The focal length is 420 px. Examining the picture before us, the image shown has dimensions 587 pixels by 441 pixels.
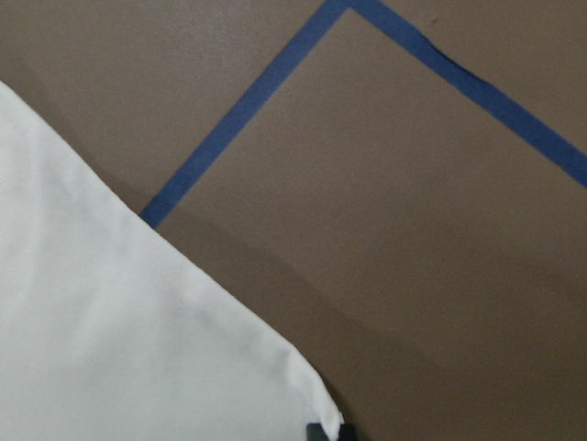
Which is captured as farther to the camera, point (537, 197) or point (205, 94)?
point (205, 94)

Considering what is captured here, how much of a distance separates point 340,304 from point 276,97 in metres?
0.093

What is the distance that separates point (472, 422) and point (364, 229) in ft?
0.276

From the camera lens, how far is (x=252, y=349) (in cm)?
17.4

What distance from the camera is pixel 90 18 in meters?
0.205

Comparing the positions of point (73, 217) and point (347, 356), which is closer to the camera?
point (347, 356)

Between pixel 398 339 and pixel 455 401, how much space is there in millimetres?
31

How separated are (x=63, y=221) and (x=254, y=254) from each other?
0.090 meters

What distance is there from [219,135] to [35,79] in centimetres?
10.0

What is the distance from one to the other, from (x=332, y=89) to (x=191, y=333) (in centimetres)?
12.0

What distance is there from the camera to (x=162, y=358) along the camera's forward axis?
0.177 meters

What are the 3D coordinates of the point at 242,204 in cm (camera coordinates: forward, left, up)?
(18.4, 2.3, 0.6)

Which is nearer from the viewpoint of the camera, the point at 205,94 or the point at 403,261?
the point at 403,261

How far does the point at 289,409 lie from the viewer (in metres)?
0.169

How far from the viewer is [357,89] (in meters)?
0.181

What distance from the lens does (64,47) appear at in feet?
0.674

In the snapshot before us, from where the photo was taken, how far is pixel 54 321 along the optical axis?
184mm

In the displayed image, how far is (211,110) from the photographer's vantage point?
0.624 feet

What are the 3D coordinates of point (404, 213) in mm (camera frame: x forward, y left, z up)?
(173, -45, 2)

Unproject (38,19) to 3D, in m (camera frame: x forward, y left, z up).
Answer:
(0.209, 0.127, 0.099)

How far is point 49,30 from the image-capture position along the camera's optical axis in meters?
0.208
